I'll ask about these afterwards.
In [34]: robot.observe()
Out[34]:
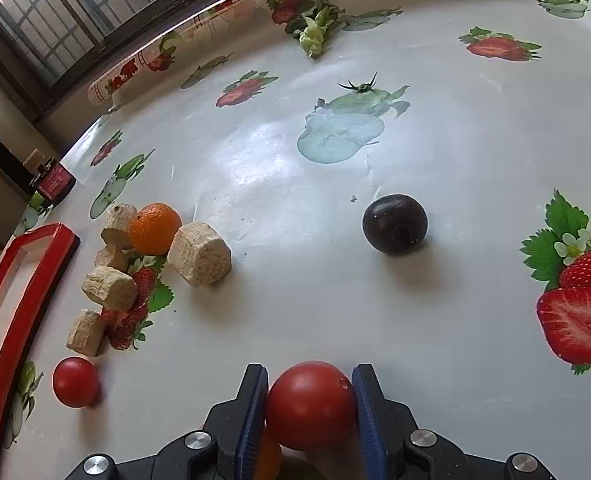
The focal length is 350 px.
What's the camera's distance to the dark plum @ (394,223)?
14.0 centimetres
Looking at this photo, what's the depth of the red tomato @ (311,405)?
9.5 centimetres
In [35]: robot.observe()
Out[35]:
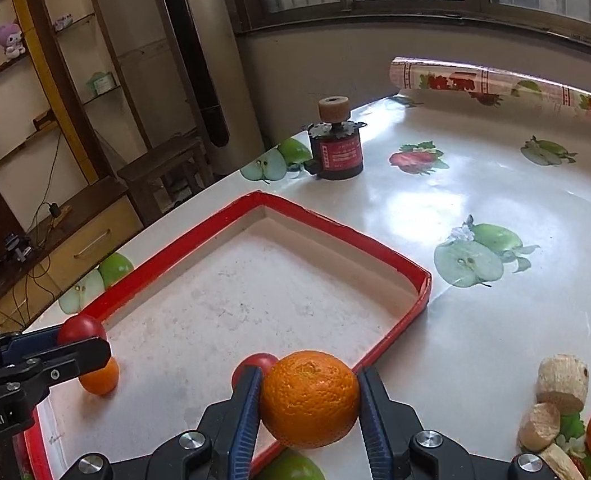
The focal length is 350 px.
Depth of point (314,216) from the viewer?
29.3 centimetres
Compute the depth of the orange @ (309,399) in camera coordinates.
9.4 centimetres
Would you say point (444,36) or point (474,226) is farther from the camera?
point (444,36)
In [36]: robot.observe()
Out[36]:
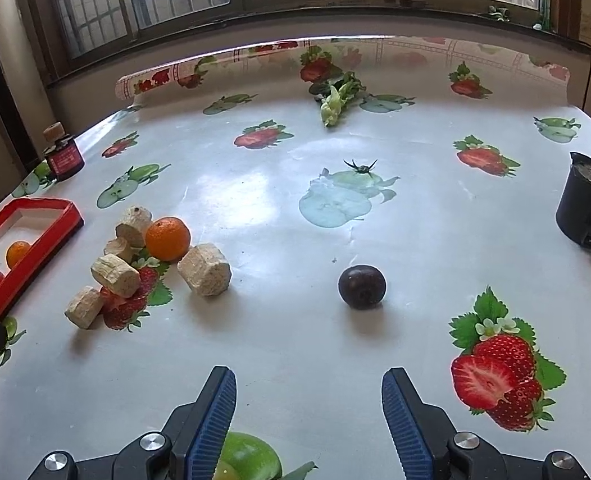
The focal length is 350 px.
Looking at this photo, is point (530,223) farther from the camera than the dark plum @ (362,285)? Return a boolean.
true
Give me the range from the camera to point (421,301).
20.4 centimetres
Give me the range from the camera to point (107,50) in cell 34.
137.5 centimetres
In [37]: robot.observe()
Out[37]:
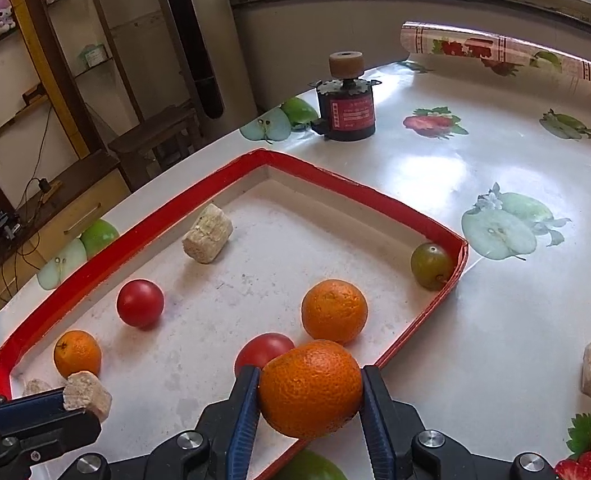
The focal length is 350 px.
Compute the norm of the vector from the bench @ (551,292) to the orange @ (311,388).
18.1 centimetres
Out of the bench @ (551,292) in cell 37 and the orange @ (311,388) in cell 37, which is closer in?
the orange
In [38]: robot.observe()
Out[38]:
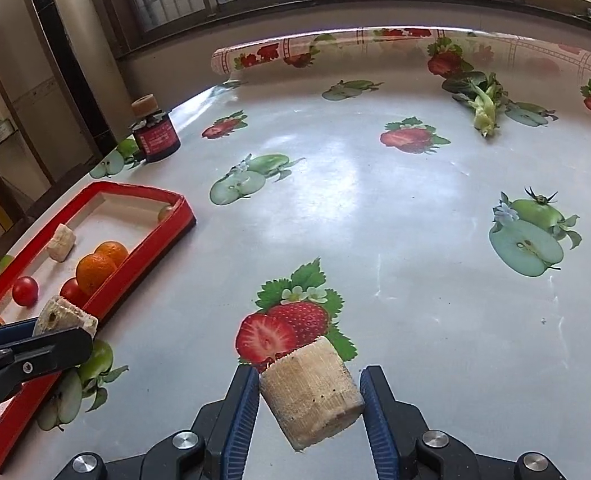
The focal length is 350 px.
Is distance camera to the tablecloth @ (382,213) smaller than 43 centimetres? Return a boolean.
true
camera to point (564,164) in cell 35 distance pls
34.6 centimetres
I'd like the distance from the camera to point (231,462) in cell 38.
7.0 centimetres
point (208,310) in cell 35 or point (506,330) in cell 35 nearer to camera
point (506,330) in cell 35
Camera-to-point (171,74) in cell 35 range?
189.0 centimetres
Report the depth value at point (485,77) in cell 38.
38.5 centimetres
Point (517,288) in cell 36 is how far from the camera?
19.9 centimetres
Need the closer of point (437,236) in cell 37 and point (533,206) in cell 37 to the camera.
point (437,236) in cell 37
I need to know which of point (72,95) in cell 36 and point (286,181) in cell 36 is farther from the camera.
point (72,95) in cell 36
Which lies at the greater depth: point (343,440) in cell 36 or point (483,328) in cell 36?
point (483,328) in cell 36
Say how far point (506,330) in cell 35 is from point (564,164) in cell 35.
30.3 centimetres
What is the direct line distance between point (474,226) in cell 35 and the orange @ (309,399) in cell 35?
25.9 centimetres
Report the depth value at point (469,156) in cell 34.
17.2 centimetres
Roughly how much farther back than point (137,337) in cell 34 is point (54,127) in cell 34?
152.6 centimetres
